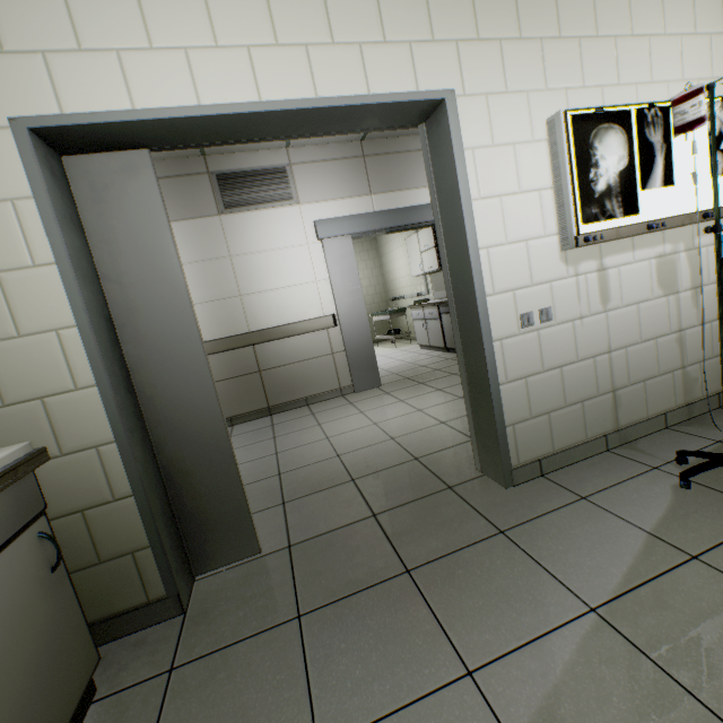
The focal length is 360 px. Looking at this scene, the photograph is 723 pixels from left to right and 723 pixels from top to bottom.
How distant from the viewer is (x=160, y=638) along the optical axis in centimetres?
155

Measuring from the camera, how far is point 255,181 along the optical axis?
452 centimetres

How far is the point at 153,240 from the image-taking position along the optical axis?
66.8 inches

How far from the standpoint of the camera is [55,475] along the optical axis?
1487 millimetres

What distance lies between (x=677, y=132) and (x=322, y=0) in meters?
1.62

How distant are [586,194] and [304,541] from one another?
7.98 feet

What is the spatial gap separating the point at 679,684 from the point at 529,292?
5.38ft

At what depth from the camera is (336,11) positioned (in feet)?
5.26

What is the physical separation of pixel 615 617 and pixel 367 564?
0.98 metres

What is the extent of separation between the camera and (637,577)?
4.47 feet

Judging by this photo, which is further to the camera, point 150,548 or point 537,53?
point 537,53

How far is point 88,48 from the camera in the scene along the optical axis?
1.38 m

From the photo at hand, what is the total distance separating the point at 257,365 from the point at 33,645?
12.4 ft

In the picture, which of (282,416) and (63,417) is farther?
(282,416)

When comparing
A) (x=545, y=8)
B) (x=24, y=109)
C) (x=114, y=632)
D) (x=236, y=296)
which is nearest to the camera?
(x=24, y=109)

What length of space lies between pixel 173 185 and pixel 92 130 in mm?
3293

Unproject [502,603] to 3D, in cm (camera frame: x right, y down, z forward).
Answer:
(53, 92, 137)

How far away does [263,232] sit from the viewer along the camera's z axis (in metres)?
4.61

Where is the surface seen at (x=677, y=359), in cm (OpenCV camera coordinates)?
(208, -1, 238)

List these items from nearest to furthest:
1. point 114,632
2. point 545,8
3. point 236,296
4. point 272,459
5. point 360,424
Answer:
point 114,632 < point 545,8 < point 272,459 < point 360,424 < point 236,296

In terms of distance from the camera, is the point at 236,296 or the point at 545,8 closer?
the point at 545,8

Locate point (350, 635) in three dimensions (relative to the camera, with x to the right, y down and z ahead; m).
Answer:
(-0.04, 1.04, 1.38)

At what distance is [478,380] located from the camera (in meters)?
2.10
